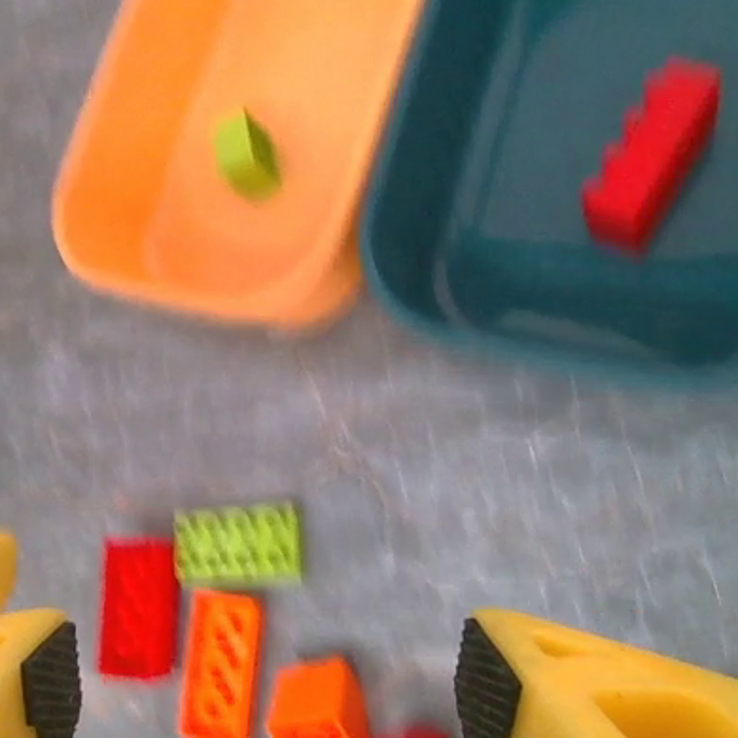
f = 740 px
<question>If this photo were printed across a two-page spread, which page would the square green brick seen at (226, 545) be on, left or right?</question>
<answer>left</answer>
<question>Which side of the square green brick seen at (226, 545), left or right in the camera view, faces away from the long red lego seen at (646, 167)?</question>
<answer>left</answer>
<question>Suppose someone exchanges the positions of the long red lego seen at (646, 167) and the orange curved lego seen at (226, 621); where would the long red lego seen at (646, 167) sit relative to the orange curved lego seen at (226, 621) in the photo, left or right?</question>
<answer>left</answer>
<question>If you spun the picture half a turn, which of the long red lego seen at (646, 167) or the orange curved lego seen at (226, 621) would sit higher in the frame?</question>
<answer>the orange curved lego</answer>
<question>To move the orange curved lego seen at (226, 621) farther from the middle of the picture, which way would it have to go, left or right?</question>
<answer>left</answer>
